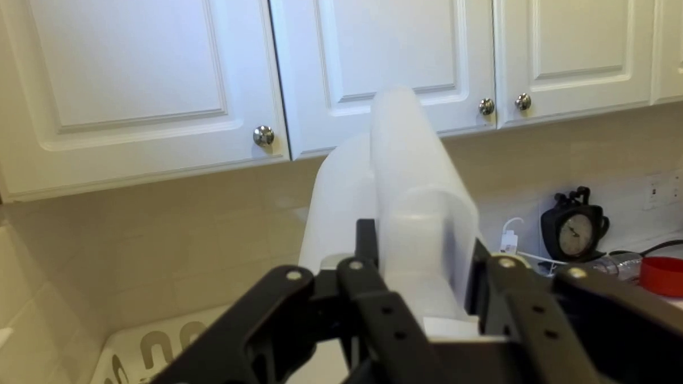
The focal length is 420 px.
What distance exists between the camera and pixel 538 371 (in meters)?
0.077

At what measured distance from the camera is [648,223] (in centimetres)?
133.4

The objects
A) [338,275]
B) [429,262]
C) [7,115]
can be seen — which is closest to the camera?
[338,275]

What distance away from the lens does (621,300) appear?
108 mm

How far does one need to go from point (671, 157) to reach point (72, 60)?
1577 millimetres

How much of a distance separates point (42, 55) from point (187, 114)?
19.0 centimetres

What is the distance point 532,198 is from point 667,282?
14.30 inches

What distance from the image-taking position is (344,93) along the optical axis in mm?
658

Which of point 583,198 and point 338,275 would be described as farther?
point 583,198

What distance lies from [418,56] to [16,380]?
750mm

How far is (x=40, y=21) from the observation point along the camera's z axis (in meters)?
0.536

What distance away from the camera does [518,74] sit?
0.744m

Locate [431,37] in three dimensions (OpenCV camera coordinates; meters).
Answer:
(0.147, -0.254, 0.688)

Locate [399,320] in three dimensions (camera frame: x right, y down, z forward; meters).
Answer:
(0.013, 0.029, 0.093)

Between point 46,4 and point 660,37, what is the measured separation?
1035mm

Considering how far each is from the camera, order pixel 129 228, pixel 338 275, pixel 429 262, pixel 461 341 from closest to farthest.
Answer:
pixel 461 341 < pixel 338 275 < pixel 429 262 < pixel 129 228

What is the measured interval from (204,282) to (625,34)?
1014 millimetres

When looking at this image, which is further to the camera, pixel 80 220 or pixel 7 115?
pixel 80 220

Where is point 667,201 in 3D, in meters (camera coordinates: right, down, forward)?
(1.035, 0.031, 1.336)

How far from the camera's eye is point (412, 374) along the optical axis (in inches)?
2.95

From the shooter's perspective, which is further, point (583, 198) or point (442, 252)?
point (583, 198)

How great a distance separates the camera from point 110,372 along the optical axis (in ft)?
2.709

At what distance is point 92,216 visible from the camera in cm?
88.1
